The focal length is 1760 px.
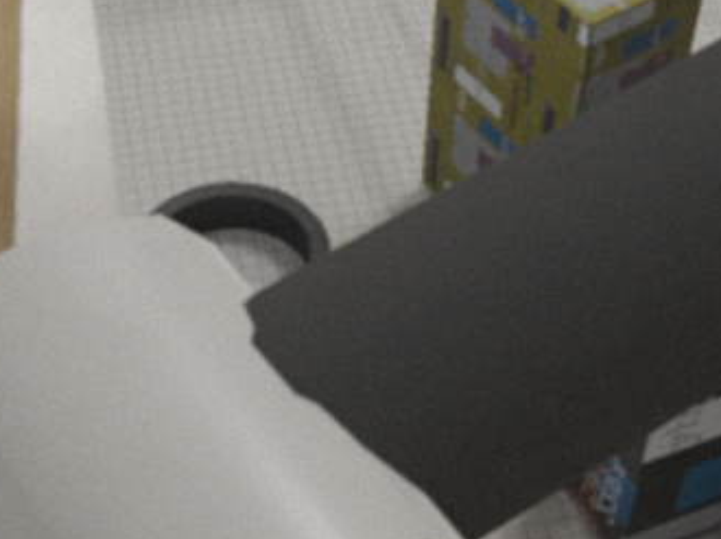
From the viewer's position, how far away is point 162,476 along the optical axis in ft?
1.036

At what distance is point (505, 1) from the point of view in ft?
2.498

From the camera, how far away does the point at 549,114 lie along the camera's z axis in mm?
770

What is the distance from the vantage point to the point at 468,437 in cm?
34.8

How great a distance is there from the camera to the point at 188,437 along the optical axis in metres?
0.322

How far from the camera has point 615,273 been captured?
360 millimetres

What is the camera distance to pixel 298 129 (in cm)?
92.1

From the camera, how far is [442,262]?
35.8 centimetres

